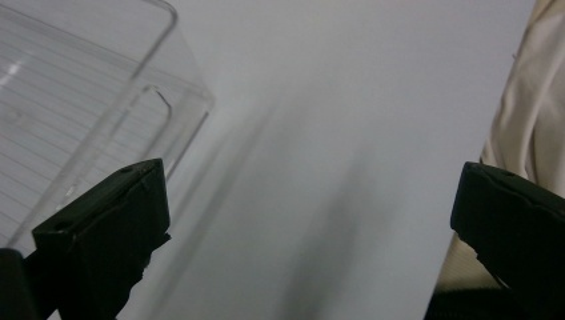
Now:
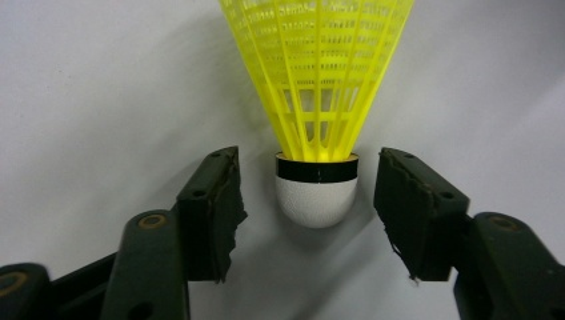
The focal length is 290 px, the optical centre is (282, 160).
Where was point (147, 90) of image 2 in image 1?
out of view
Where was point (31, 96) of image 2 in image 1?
out of view
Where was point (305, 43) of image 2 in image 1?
out of view
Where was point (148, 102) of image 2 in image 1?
out of view
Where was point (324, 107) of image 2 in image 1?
out of view
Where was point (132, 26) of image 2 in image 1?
out of view
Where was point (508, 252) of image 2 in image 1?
on the gripper
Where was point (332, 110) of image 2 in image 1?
out of view
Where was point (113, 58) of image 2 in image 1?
out of view
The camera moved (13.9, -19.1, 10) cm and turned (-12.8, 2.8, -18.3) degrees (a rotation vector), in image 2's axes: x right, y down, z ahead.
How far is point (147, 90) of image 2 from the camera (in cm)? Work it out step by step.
Same point in image 1: out of view, so can't triangulate
Depth by eye ≈ 11.1 cm
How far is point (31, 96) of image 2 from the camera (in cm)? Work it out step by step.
Same point in image 1: out of view, so can't triangulate
Depth by eye ≈ 10.7 cm
